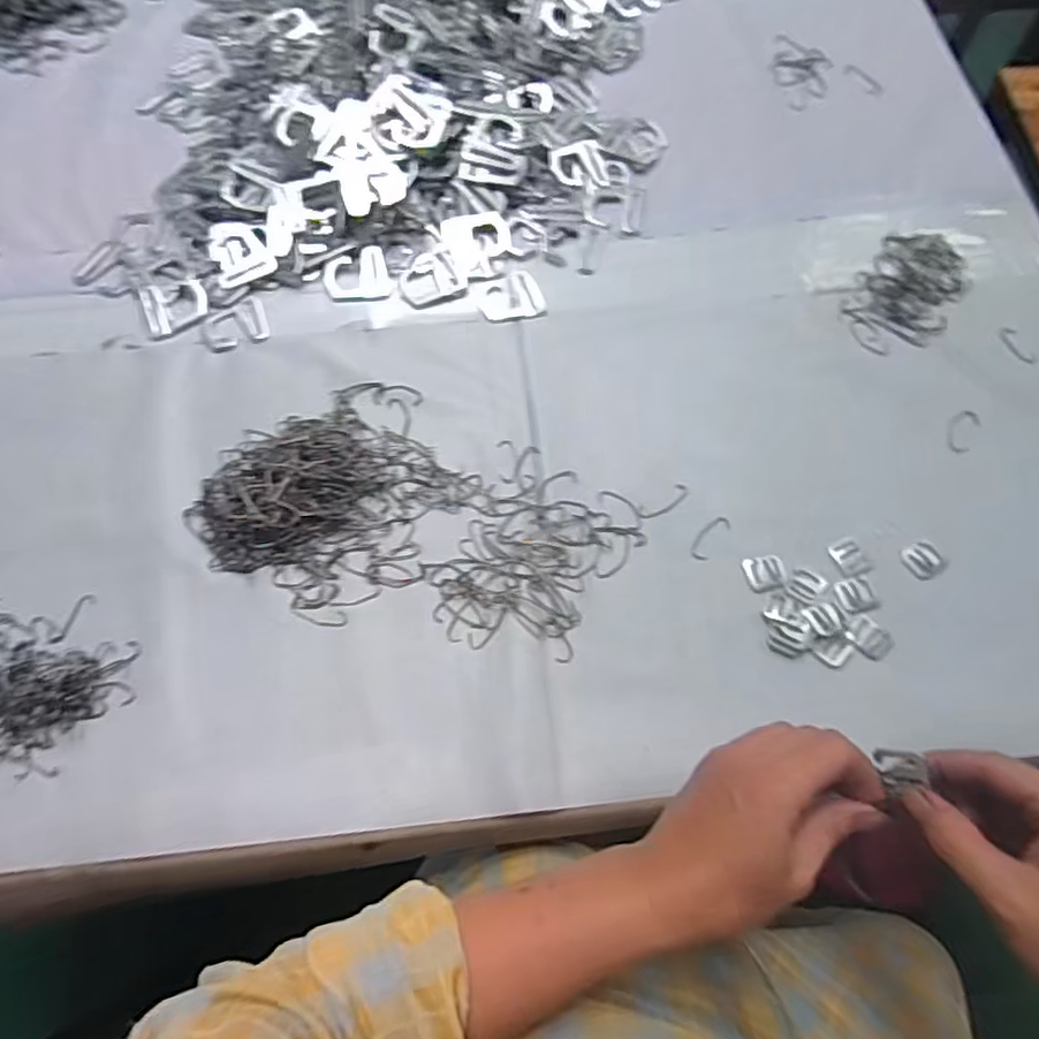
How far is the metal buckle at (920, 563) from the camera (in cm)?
47.6
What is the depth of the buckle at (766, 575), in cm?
47.6
